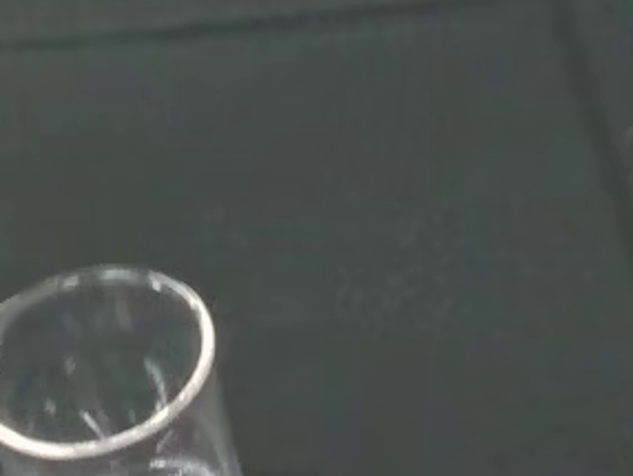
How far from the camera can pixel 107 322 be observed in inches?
15.34

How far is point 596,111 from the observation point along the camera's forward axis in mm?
564

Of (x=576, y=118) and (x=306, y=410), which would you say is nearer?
(x=306, y=410)

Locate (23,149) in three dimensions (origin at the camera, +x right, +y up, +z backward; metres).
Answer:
(-0.125, 0.038, -0.583)

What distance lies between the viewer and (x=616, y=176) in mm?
535

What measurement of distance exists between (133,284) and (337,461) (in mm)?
105

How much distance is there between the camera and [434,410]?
458 millimetres

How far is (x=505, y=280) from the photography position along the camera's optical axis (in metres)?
0.499

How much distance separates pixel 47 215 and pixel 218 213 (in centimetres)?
7.0

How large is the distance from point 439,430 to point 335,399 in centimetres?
3.9

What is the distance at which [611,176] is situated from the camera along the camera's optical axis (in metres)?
0.535

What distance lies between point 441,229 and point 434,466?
11.4 cm

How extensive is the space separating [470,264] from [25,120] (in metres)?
0.216

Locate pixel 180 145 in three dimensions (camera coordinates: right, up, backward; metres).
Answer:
(-0.058, 0.039, -0.575)

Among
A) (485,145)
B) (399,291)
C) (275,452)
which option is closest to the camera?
(275,452)

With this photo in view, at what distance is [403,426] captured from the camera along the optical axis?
1.488 feet

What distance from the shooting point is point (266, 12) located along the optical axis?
0.641 m

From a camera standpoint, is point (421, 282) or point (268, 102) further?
point (268, 102)

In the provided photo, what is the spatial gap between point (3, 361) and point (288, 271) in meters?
0.157

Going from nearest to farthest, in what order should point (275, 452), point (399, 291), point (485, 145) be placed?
point (275, 452)
point (399, 291)
point (485, 145)

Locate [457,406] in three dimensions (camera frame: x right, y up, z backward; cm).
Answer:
(4.8, -5.7, -45.8)

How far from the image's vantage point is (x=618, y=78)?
579 millimetres

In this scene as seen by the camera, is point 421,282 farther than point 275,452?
Yes
